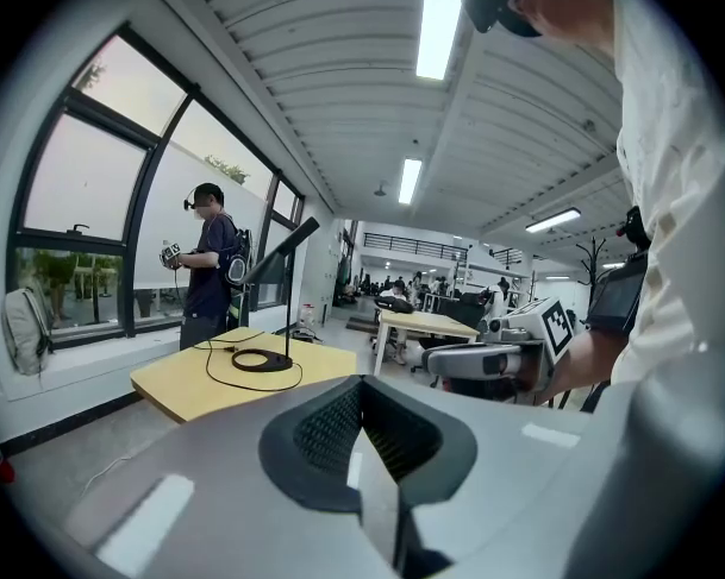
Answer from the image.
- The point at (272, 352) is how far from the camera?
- That's 0.62 meters.
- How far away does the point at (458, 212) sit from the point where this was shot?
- The camera is 3.44 meters from the point at (458, 212).
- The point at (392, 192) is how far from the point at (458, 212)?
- Straight line: 1.52 meters.
